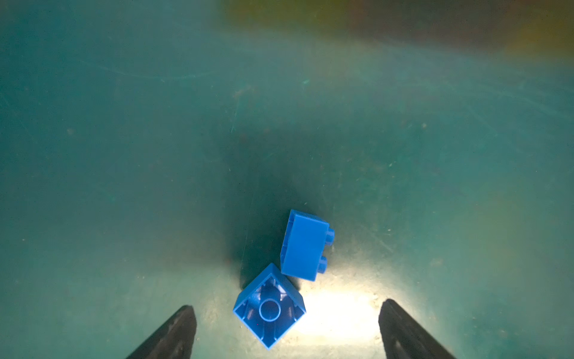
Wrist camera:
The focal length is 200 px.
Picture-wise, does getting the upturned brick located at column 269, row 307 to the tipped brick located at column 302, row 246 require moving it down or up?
Up.
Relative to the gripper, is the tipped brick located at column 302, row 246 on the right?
Yes.
